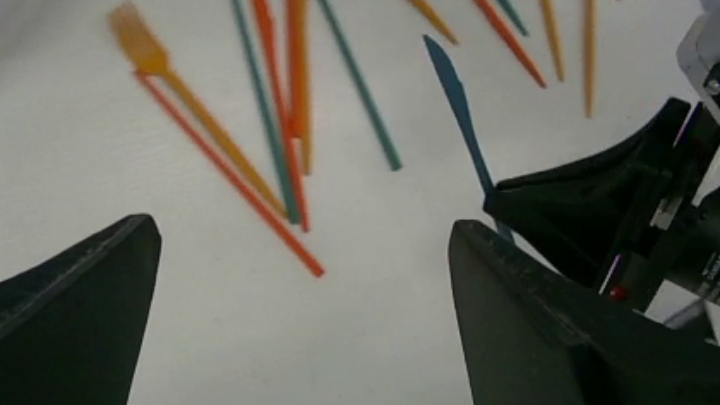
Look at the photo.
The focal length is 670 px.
If you slide a sheet of paper up over the printed photo from its bottom edge, which of the red stick seen at [225, 169] or the orange fork seen at [141, 43] gets hidden first?
The red stick
If the image were flipped top to bottom before planning, on which side, left or right, would the red stick seen at [225, 169] appear?
Left
In image coordinates where y increases downward, which object has the bigger y value: the red stick seen at [225, 169] or the orange fork seen at [141, 43]?
The red stick
Is it true that the orange fork seen at [141, 43] is anywhere but the left half of the image?
No
If an object sitting exactly at the photo's centre swapped places with the red stick seen at [225, 169], which way would the red stick seen at [225, 169] move, right or left?
Right
